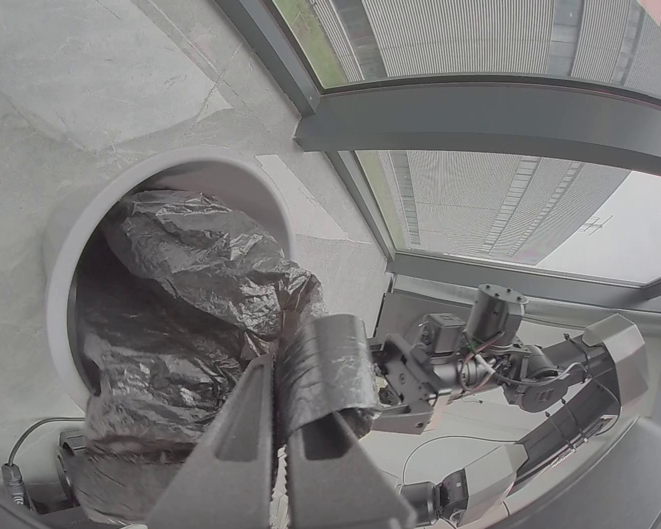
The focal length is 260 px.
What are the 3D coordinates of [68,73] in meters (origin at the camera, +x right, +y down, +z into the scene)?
(-0.304, -0.222, 0.153)

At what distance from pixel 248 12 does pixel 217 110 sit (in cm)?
21.0

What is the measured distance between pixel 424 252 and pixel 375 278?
0.406 meters

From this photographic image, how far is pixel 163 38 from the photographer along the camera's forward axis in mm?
246

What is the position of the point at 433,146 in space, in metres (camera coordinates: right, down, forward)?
(0.233, -0.247, 0.524)

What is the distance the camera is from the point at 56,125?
0.541ft

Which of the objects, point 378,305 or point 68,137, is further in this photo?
point 378,305

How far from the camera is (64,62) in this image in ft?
0.467

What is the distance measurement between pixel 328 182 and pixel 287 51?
44.1 cm

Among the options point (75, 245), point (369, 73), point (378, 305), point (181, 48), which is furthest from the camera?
point (378, 305)

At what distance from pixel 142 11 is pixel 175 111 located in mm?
171

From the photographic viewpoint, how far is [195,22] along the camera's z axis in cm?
28.1

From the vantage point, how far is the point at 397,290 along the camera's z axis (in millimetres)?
2130

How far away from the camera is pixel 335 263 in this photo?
101.8cm

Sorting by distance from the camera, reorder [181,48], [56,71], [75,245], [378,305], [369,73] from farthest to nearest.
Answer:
[378,305] → [369,73] → [181,48] → [56,71] → [75,245]

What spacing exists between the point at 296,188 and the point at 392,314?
1.567m

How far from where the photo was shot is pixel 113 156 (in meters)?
0.246

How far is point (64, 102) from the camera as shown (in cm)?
16.3

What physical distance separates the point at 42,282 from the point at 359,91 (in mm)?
730

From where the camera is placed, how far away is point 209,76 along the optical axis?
34.6 cm

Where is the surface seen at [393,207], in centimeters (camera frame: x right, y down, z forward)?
(31.4, -27.1, 125.8)

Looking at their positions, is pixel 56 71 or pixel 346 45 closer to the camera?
pixel 56 71
